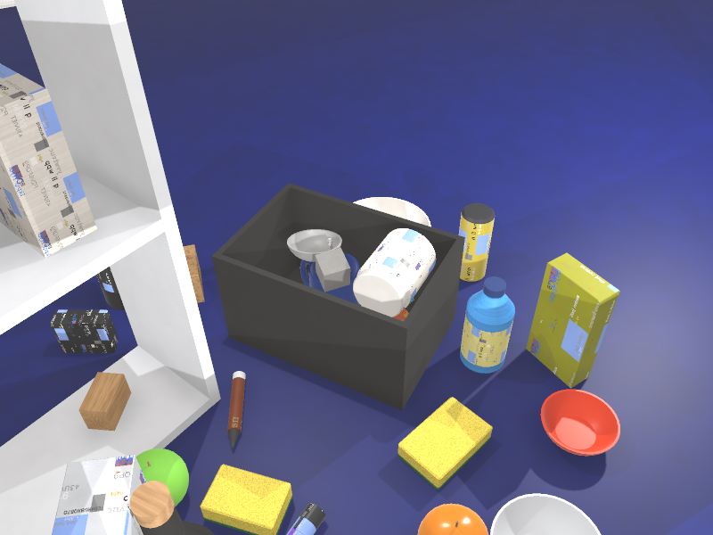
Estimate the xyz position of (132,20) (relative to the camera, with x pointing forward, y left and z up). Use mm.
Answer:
(1989, 691, 759)

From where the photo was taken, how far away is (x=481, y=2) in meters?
2.074

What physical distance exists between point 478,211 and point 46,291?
652 millimetres

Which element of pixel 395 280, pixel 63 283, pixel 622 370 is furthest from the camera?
pixel 622 370

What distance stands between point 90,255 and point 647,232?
3.213 feet

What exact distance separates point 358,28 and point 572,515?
1560mm

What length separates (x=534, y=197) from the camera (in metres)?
1.285

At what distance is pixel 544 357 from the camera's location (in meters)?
0.960

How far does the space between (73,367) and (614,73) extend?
1.467m

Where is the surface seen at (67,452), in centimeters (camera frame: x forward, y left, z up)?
(84.8, 38.0, -24.3)

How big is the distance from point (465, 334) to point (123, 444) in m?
0.494

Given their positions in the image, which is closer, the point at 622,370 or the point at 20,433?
the point at 20,433

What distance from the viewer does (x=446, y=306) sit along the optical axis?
0.962 meters

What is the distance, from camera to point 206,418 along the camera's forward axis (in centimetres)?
90.5

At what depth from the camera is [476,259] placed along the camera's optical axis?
3.494 ft

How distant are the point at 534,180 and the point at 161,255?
0.846 metres

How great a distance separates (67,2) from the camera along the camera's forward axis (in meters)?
0.577

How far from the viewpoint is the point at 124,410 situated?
89.6cm

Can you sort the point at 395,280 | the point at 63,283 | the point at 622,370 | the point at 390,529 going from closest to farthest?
1. the point at 63,283
2. the point at 390,529
3. the point at 395,280
4. the point at 622,370

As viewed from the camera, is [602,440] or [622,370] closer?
[602,440]

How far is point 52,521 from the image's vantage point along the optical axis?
2.552 ft

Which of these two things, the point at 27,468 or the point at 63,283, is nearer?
the point at 63,283

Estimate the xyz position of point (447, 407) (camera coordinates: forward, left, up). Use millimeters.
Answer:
(881, -125, -190)
